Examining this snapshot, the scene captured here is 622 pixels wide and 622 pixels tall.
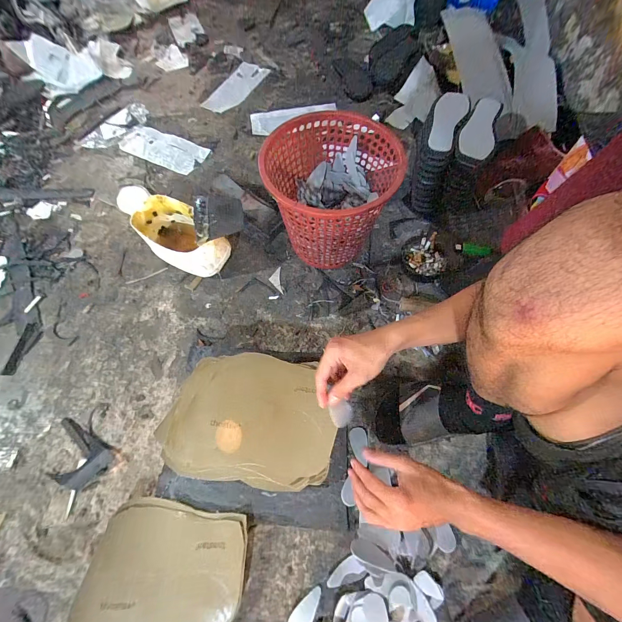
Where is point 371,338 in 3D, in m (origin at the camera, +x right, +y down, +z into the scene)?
(0.086, 0.038, 0.417)

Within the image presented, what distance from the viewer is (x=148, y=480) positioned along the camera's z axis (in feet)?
1.856

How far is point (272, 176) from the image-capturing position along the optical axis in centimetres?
60.9

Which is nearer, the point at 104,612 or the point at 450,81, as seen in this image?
the point at 104,612

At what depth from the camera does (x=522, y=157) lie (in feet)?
2.404

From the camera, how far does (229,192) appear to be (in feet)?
2.475

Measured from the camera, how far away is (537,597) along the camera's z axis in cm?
44.5

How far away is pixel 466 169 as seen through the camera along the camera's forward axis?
70.4cm

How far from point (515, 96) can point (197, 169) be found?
3.018 ft

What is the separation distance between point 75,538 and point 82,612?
112 mm

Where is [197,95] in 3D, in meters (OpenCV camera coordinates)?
(-0.415, -0.788, 1.074)

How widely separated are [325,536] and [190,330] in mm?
486

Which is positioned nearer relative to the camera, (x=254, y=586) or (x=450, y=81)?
(x=254, y=586)

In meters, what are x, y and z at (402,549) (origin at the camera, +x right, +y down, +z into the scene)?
(0.147, 0.384, 0.472)

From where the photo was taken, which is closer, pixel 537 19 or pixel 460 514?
pixel 460 514

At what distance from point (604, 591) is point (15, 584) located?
813mm

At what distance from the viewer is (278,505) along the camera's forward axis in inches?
20.41

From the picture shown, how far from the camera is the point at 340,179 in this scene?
2.205ft

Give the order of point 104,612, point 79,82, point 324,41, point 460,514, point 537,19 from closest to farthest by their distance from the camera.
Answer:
point 460,514 < point 104,612 < point 537,19 < point 79,82 < point 324,41

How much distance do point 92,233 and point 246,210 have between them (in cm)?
44.6

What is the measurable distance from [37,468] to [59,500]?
0.262ft

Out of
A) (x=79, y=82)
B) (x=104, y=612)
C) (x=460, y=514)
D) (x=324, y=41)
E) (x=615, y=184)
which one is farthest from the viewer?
(x=324, y=41)

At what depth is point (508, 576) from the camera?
18.30 inches
